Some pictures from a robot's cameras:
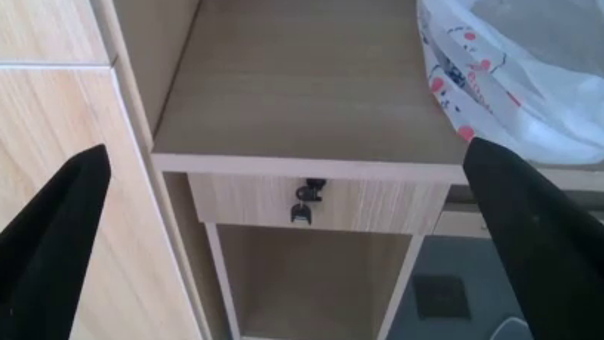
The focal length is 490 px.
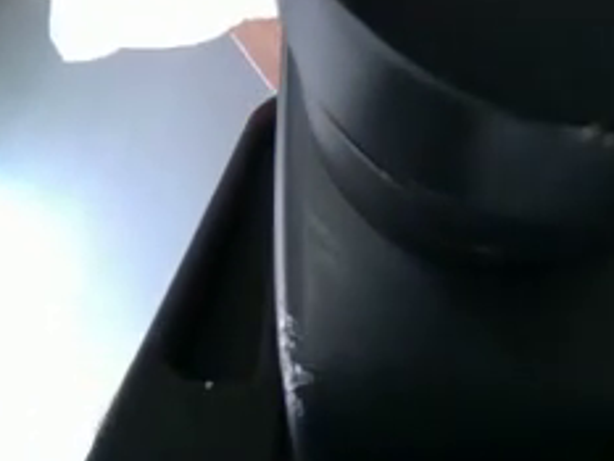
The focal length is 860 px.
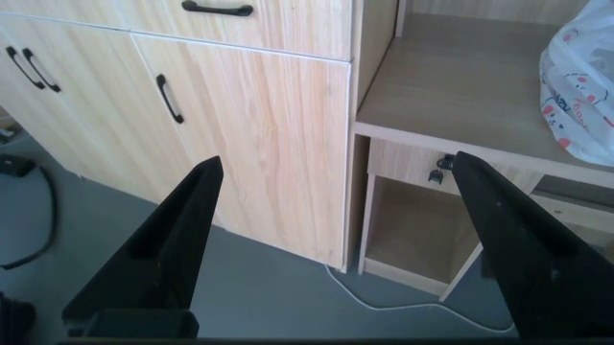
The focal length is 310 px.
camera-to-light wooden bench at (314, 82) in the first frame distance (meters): 0.54
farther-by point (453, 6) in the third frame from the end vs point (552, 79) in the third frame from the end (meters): 0.07
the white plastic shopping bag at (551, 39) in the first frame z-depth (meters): 0.56
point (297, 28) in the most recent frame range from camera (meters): 0.44
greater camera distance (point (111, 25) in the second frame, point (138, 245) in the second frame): point (138, 245) in the second frame
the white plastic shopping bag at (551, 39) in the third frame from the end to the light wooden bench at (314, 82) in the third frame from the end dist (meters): 0.26
